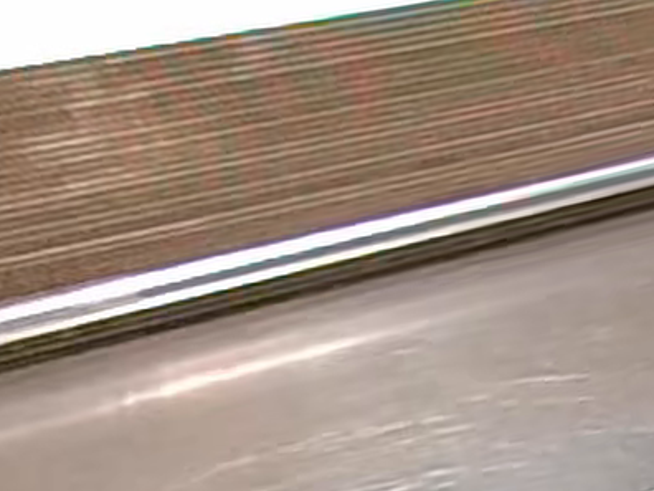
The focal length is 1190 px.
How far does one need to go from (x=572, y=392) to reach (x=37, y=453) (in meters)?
0.372

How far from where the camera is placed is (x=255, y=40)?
86.8 centimetres

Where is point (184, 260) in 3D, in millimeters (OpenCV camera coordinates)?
(-104, 12, 899)

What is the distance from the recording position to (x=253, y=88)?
0.874 meters

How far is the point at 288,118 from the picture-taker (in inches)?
34.90

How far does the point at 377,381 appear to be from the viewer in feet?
2.798

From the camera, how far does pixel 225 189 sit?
0.890 meters

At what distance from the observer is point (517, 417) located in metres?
0.784

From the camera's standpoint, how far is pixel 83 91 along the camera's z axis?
0.843 meters

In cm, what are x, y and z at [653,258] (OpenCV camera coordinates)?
(26.9, 1.1, 95.4)

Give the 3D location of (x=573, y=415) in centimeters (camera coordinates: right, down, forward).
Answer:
(16.7, 11.5, 78.4)

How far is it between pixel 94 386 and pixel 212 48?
261 millimetres

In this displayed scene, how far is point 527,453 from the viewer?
0.754 m

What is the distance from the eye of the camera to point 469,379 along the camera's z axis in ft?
2.730
